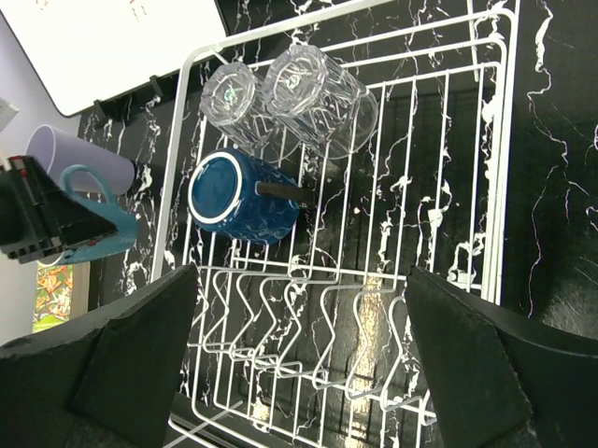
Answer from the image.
If I'm looking through this camera, how far away is the rack at pixel [448, 187]? Answer in centimetres.
33.9
the camera and the teal mug at pixel [123, 235] less than 60 centimeters apart? Yes or no?
yes
Please determine how far apart the rack at pixel [448, 187] and the teal mug at pixel [123, 235] are. Answer in centimetres.
38.7
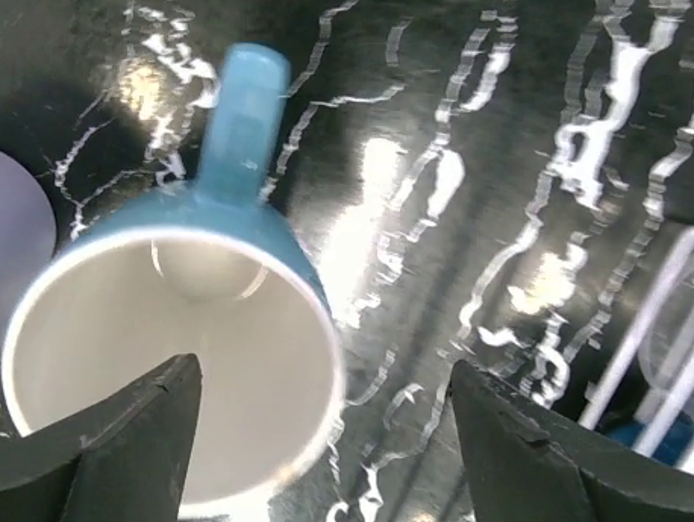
If I'm looking through this camera, how far away is the teal mug at pixel [212, 337]? Answer in centimetres.
22.9
the camera and pixel [203, 316] less than 47 centimeters apart? Yes or no?
yes
Please determine how far apart pixel [626, 131] and the teal mug at pixel [212, 337] are. Answer in centimetres.
18.4
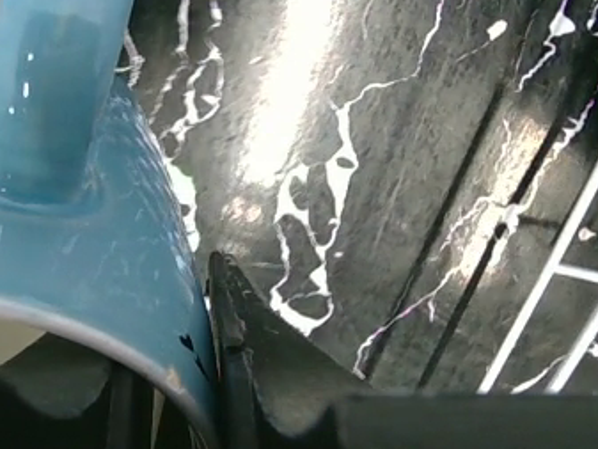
If I'm looking through this camera, how far away is pixel [565, 322]? Answer in centimetres.
29.6
the camera and pixel [366, 275] less than 40 centimeters apart? Yes or no?
yes
Please determine how far apart pixel [366, 275] and pixel [533, 39] are. Answer in centimetres.
10.2
